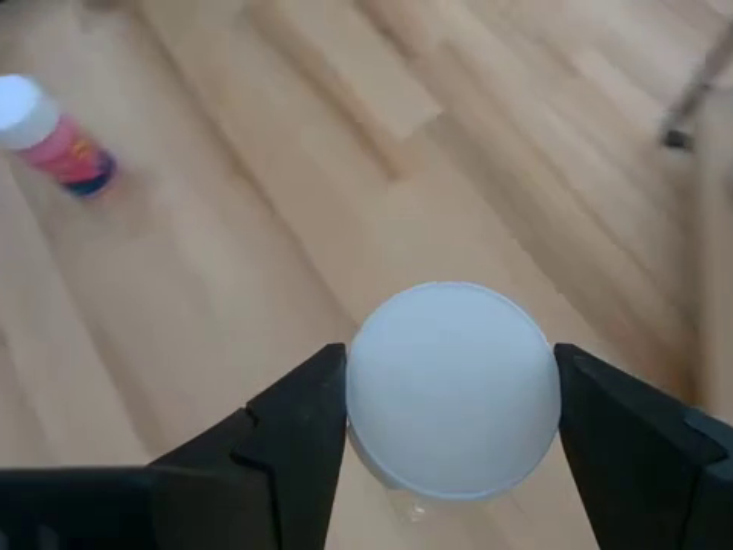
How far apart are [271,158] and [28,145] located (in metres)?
0.14

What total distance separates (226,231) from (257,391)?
108 millimetres

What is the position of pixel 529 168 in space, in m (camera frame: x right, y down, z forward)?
(0.108, -0.070, 0.319)

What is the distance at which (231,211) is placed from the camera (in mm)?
337

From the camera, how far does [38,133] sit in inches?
11.60

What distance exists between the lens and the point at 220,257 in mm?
327

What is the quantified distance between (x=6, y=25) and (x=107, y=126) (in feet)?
0.48

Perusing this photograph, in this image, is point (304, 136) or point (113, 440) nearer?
point (113, 440)

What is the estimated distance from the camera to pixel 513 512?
0.828ft

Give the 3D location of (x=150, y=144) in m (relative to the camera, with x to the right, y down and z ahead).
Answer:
(-0.152, -0.093, 0.364)

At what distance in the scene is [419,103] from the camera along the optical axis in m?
0.35

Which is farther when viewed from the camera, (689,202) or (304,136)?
(304,136)

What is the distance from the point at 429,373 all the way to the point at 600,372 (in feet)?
0.11

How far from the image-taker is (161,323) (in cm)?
31.6

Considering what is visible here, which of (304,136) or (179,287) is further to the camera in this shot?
(304,136)

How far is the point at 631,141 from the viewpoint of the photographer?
0.32 metres

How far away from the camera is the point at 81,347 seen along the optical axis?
0.32 m

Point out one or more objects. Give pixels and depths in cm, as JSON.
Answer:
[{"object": "white-capped orange bottle", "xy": [451, 390], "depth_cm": 9.7}]
